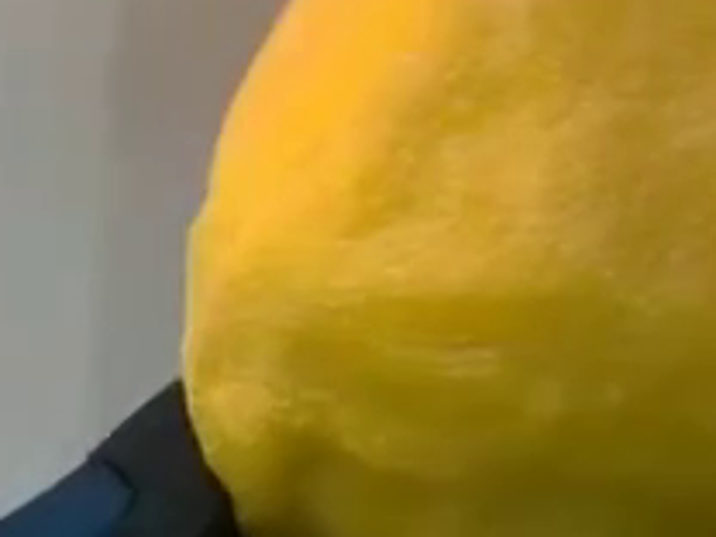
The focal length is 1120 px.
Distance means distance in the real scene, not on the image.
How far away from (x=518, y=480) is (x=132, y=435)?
0.028m

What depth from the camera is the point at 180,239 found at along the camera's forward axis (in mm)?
119

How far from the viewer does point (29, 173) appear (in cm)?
11.9

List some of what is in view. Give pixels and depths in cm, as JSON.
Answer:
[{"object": "lemon", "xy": [552, 246], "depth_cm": 6.5}]

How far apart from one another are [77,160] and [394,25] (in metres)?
0.059

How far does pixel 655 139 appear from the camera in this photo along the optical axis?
0.064m

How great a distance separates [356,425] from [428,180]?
0.053 feet

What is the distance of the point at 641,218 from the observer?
65 millimetres

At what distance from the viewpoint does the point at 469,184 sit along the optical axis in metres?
0.066

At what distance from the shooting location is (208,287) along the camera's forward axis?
75mm

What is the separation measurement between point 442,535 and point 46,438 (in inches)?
3.01

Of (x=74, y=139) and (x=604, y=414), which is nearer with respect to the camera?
(x=604, y=414)

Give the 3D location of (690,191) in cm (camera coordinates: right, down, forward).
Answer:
(1.9, -0.5, 6.4)

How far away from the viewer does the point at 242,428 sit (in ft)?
0.244

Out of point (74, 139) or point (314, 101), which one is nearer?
point (314, 101)

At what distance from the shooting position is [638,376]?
2.60 inches

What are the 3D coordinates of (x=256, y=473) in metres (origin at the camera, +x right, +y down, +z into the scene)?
(-0.006, 0.013, 0.073)
